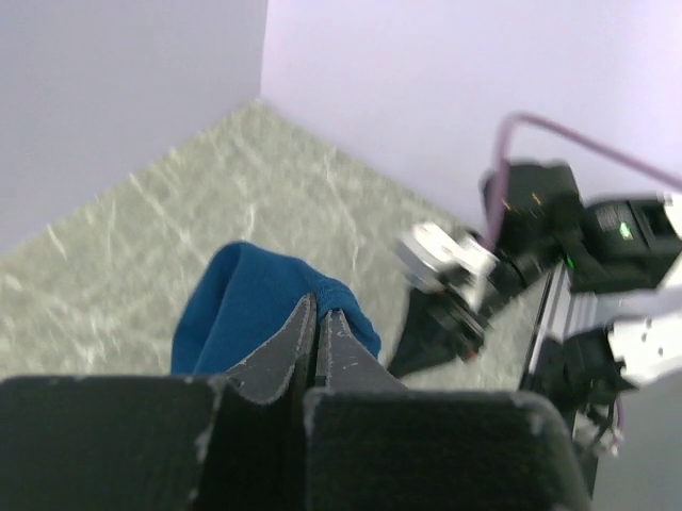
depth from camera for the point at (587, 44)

57.0 centimeters

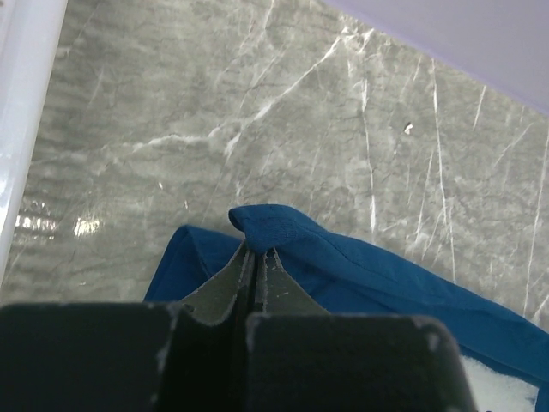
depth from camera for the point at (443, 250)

34.4 centimeters

